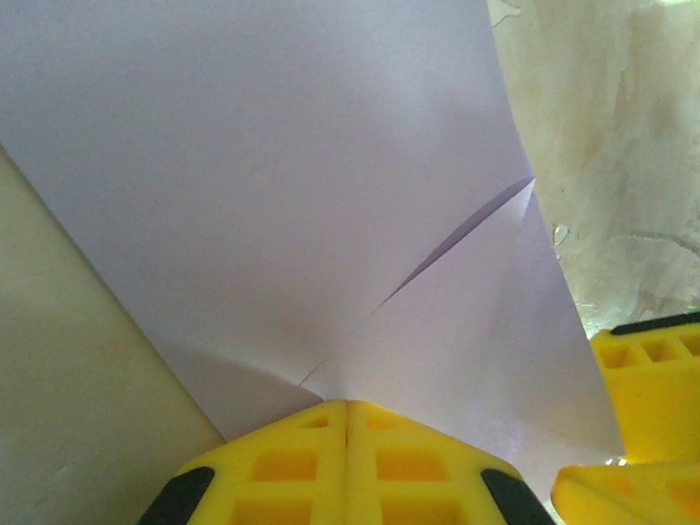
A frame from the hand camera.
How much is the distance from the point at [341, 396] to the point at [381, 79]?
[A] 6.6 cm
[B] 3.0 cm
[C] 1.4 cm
A
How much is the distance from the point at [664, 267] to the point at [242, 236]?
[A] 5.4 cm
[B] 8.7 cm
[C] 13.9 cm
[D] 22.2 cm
D
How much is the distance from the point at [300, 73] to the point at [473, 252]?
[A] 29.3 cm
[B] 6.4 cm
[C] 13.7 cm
B
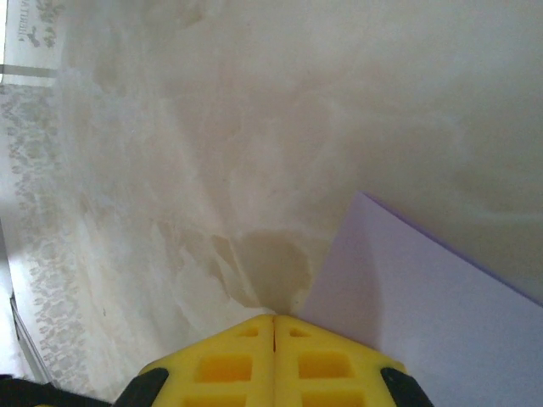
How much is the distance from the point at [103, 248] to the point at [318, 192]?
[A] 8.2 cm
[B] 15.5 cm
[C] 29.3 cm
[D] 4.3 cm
B
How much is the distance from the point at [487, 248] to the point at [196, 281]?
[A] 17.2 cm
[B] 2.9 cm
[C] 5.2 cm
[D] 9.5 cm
D
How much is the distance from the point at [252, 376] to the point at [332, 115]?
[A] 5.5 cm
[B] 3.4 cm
A
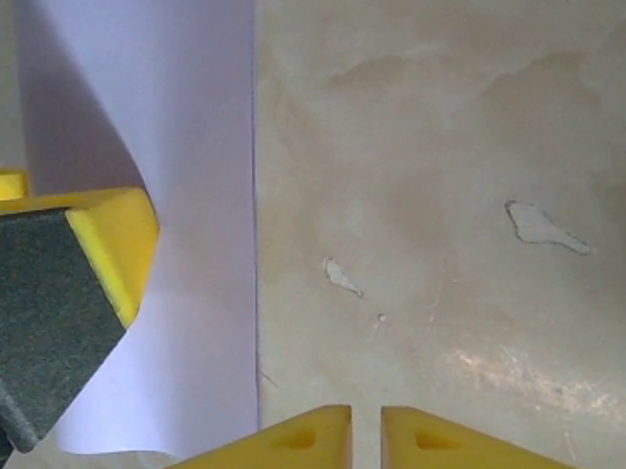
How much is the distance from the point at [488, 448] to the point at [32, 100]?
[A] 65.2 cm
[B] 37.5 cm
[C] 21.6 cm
C
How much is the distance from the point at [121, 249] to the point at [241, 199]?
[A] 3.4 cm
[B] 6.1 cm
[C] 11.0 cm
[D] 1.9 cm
A
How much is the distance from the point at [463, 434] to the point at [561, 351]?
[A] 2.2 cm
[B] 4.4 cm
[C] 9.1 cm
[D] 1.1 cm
B
